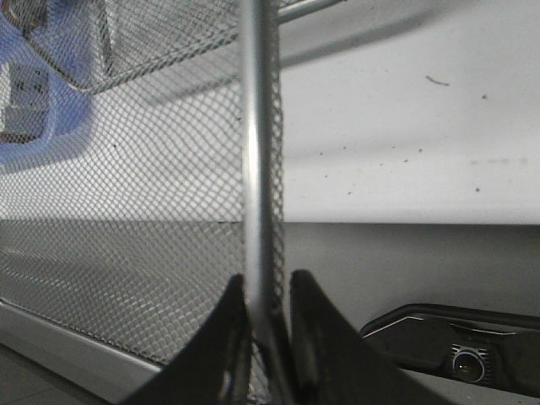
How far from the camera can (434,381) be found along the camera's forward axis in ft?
2.287

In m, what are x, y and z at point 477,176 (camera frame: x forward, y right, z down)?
(0.173, 0.087, -0.007)

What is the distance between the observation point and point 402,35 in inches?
7.59

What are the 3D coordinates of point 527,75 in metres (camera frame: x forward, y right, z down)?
(0.162, 0.101, -0.045)

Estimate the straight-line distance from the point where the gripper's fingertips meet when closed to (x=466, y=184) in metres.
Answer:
0.106

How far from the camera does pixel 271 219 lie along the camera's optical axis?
0.079 metres

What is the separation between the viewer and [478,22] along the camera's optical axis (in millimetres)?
173

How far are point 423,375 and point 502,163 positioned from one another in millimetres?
662

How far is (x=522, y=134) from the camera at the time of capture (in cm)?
16.3

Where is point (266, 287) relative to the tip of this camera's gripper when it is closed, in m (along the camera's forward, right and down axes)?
(-0.032, -0.003, -0.013)

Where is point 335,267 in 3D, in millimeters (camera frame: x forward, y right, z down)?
(1099, 180, 198)

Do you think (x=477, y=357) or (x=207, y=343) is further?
(x=477, y=357)

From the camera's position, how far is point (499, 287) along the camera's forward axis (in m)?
0.837

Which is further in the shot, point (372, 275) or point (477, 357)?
point (372, 275)

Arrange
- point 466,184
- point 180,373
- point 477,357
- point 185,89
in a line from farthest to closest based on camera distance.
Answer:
point 477,357, point 185,89, point 466,184, point 180,373

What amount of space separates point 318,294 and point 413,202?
0.110 m

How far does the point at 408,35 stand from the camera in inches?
7.51

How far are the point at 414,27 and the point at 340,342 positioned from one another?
16.1cm

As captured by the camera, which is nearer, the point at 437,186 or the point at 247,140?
the point at 247,140

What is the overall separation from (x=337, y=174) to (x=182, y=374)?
15.8cm

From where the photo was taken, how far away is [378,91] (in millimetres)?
200

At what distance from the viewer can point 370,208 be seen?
0.666ft

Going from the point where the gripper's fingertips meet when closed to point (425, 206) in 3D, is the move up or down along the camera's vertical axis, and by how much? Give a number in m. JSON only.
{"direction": "up", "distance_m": 0.026}

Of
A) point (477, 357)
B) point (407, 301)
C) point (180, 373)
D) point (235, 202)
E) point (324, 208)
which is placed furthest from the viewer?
point (407, 301)

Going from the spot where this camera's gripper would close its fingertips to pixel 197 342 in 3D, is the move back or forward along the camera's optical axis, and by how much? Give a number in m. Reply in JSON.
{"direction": "back", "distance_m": 0.037}

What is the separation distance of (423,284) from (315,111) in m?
0.828
